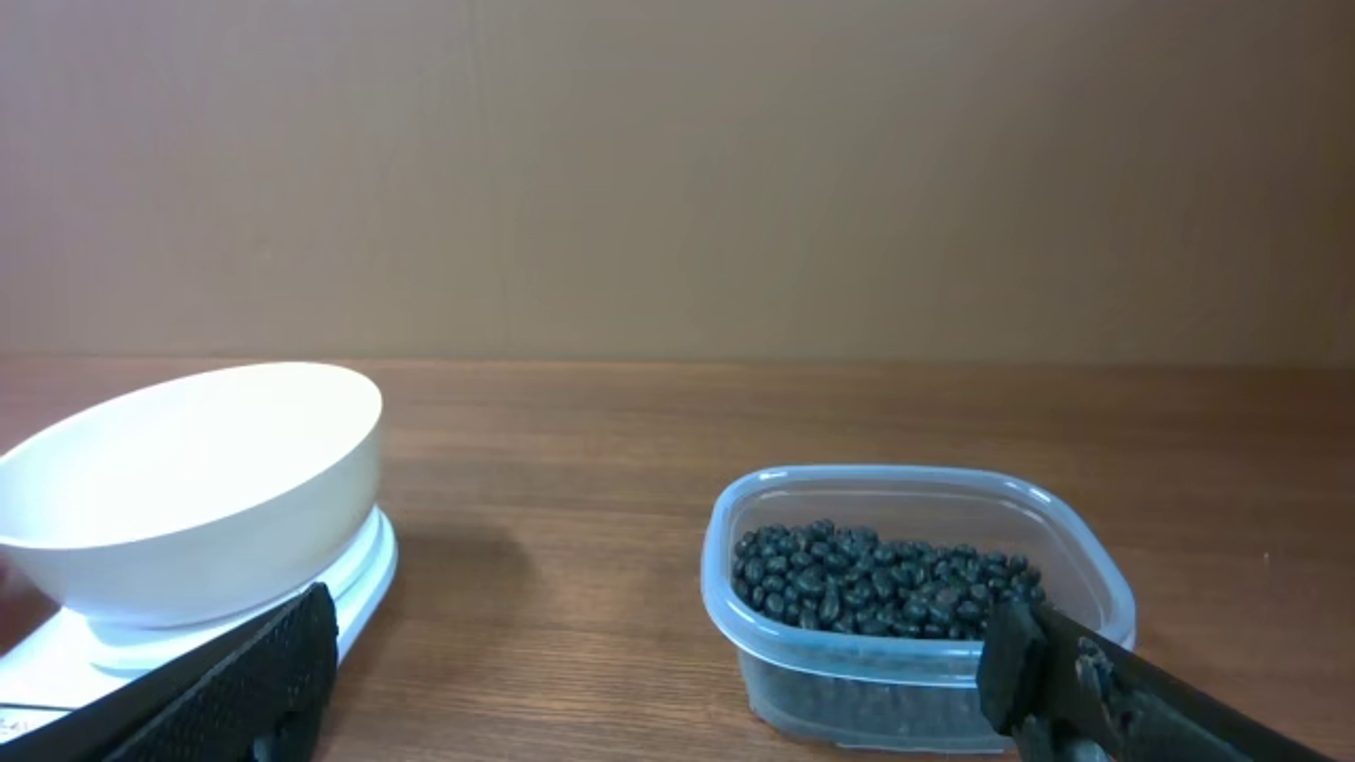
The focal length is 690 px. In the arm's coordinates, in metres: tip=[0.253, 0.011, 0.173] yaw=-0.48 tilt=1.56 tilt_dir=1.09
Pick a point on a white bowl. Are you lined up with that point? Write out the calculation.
White bowl: pixel (191, 496)
Going straight down, the gripper lands: below the image
Gap right in the image ≈ -0.268 m
Gap up in the image ≈ 0.237 m
Image right, in the arm's axes = (cos(yaw), sin(yaw)) = (cos(-0.48), sin(-0.48)) = (0.887, -0.462)
Image up, in the arm's axes = (-sin(yaw), cos(yaw)) = (0.462, 0.887)
Move = gap right × image right + gap up × image up = -0.268 × (0.887, -0.462) + 0.237 × (0.462, 0.887) = (-0.128, 0.334) m
Goal = tip + move = (0.253, 0.011) + (-0.128, 0.334) = (0.125, 0.345) m
Distance to move = √((-0.128)² + 0.334²) = 0.358 m
Lined up (within 0.02 m)? 0.358 ≥ 0.02, so no
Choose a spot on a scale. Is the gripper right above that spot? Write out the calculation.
Scale: pixel (81, 657)
Going straight down, the gripper lands: below the image
Gap right in the image ≈ -0.275 m
Gap up in the image ≈ 0.154 m
Image right, in the arm's axes = (cos(yaw), sin(yaw)) = (cos(-0.48), sin(-0.48)) = (0.887, -0.462)
Image up, in the arm's axes = (-sin(yaw), cos(yaw)) = (0.462, 0.887)
Move = gap right × image right + gap up × image up = -0.275 × (0.887, -0.462) + 0.154 × (0.462, 0.887) = (-0.173, 0.264) m
Goal = tip + move = (0.253, 0.011) + (-0.173, 0.264) = (0.080, 0.275) m
Distance to move = √((-0.173)² + 0.264²) = 0.316 m
Lined up (within 0.02 m)? 0.316 ≥ 0.02, so no
